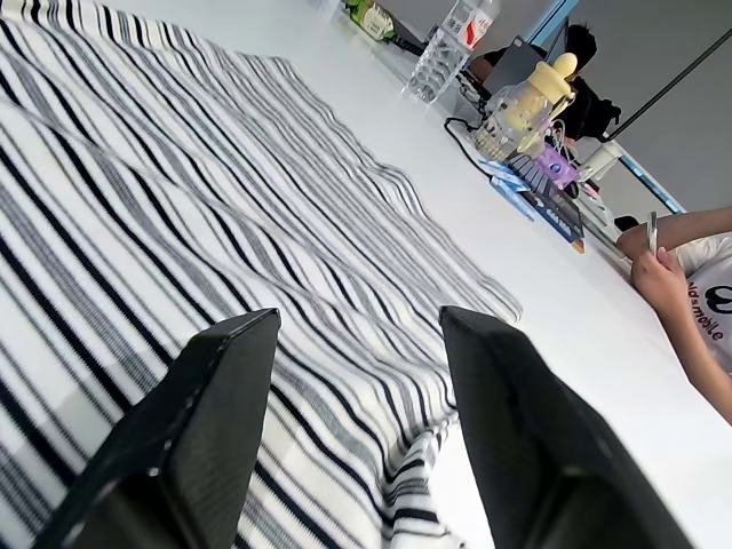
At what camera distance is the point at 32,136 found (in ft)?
0.452

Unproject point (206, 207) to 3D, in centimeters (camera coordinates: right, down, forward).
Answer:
(-7.7, -4.3, 17.2)

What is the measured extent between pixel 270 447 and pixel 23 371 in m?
0.072

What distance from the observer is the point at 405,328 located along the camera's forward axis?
0.206 metres

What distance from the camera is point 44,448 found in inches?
3.41

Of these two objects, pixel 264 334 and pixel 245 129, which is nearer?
pixel 264 334

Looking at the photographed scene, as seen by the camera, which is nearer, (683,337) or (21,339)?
(21,339)

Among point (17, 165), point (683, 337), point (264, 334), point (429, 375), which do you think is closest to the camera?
point (264, 334)

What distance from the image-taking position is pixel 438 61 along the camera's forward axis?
0.591 meters

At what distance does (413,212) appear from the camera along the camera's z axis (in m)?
0.312

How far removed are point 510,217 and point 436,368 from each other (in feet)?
1.121

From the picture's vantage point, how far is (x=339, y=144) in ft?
1.021

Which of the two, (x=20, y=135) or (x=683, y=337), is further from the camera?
(x=683, y=337)

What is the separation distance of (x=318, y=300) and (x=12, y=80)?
170 mm

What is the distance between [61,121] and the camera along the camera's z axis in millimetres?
154

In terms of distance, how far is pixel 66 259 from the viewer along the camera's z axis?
11.8cm

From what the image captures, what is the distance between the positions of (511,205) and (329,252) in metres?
0.389

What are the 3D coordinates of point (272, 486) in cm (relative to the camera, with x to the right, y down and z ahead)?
(-2.8, 6.0, 10.9)

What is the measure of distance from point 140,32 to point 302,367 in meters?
0.265

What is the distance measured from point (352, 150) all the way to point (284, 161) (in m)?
0.096

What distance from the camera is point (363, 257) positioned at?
0.230 m

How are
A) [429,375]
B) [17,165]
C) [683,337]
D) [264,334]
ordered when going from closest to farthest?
1. [264,334]
2. [17,165]
3. [429,375]
4. [683,337]

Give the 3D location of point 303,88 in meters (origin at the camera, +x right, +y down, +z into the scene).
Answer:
(-0.058, -0.202, 0.340)
